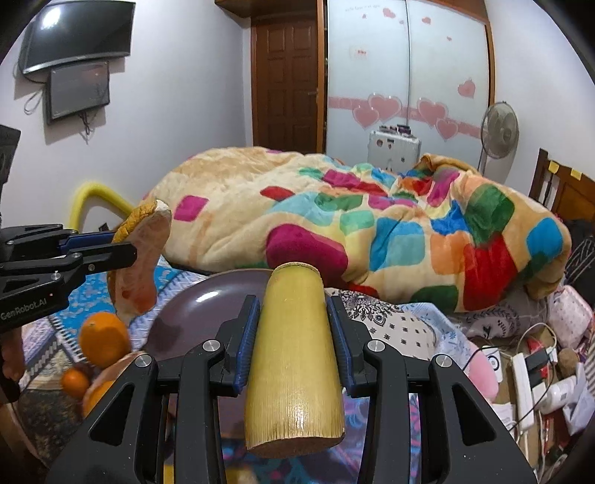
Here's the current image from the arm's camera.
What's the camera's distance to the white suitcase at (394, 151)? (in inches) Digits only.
53.3

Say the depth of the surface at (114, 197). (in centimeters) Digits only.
104.1

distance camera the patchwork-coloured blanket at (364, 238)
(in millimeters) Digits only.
439

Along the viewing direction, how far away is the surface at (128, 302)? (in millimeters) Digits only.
163

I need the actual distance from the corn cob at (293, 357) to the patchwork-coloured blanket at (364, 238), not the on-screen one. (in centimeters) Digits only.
39.4

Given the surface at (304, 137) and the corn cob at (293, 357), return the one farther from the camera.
surface at (304, 137)

